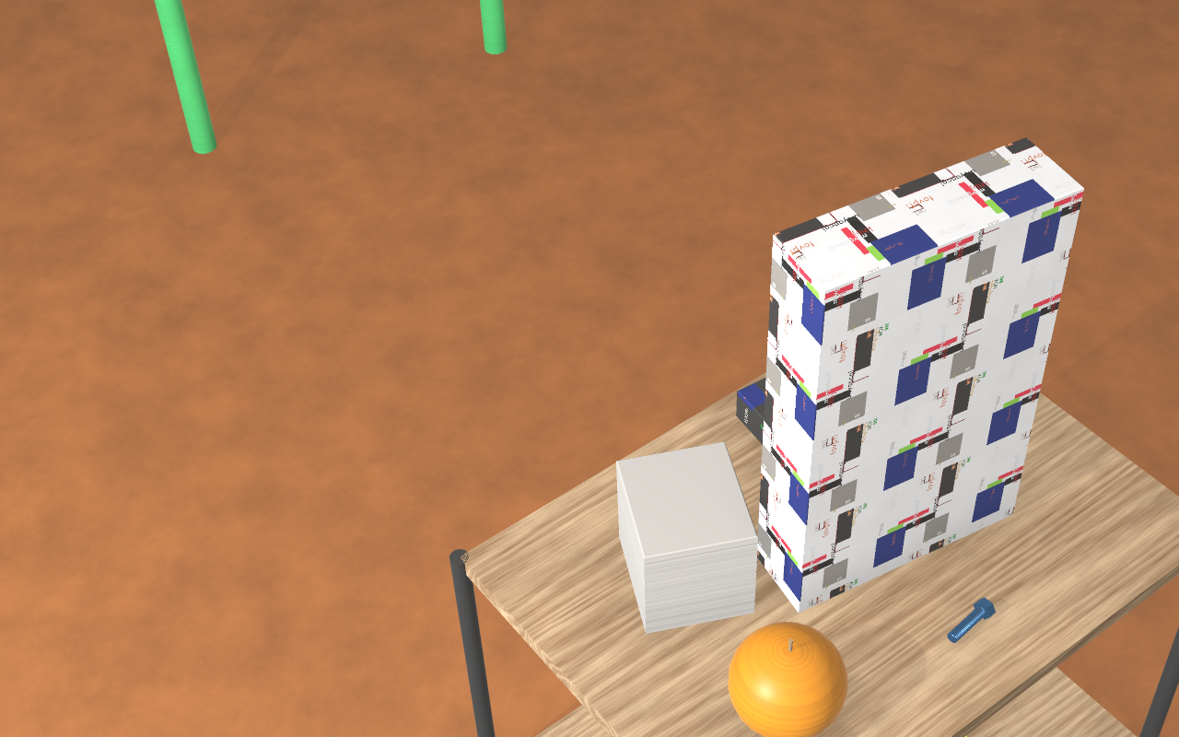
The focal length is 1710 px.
Less than 90 cm from the camera: is that where point (602, 442) is?
Nope.
Is point (1056, 669) nearer the camera than the bolt at (972, 619), or is it the reverse?
The bolt at (972, 619).
Is the box at (686, 537) at a shallower depth than point (782, 165)?
Yep.
distance from camera to point (603, 732), in centimetres?
~142 cm.
How much extra distance from the camera does point (34, 44) have compared with point (1005, 470), in centimetres?
~100 cm.
Determine the distance from the bolt at (972, 619) to the box at (686, 537). (in centimetres)
~20 cm.
I need to know if point (1063, 675) is closer than 300 cm to the camera.
Yep.
